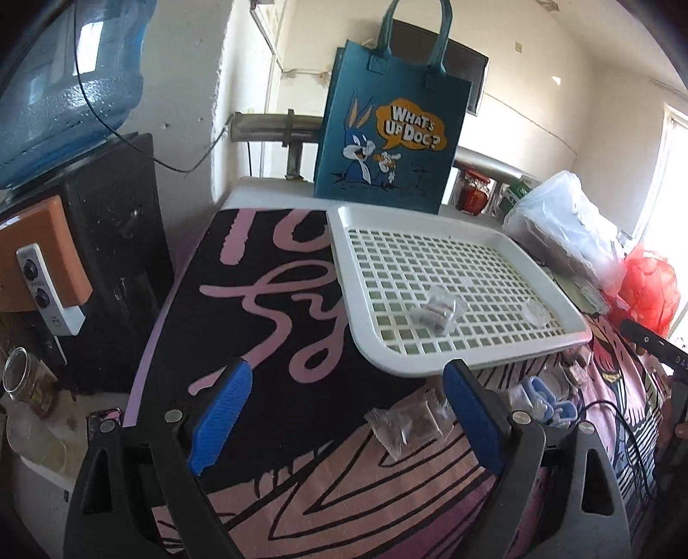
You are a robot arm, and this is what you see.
**Question:** Looking at this photo, what's the depth of pixel (363,265) in mm?
**Answer:** 276 mm.

**Question:** Looking at this photo, what's the depth of the blue cartoon tote bag at (387,142) in mm?
**Answer:** 417 mm.

**Question:** Looking at this photo, what's the depth of pixel (221,115) in mm?
**Answer:** 326 mm.

**Question:** Looking at this photo, what's the depth of pixel (502,140) in mm?
**Answer:** 1466 mm.

**Question:** Looking at this photo, what's the depth of pixel (469,482) in mm?
**Answer:** 124 mm.

**Question:** Looking at this photo, what's the depth of pixel (312,340) in mm?
**Answer:** 199 mm.

